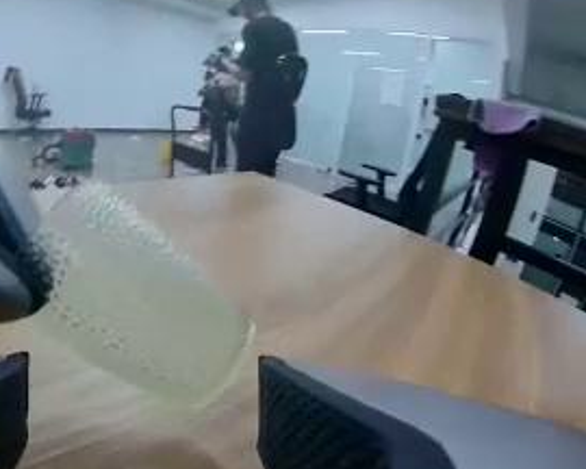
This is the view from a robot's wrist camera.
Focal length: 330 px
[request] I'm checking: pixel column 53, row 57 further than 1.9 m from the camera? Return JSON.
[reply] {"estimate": true}
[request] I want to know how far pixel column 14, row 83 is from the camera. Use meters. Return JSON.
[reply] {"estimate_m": 3.50}
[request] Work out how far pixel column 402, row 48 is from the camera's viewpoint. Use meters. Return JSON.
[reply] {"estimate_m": 4.75}
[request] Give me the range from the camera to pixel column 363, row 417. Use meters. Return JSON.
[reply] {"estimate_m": 0.07}
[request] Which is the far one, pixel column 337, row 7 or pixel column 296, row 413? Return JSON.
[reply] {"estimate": "pixel column 337, row 7"}
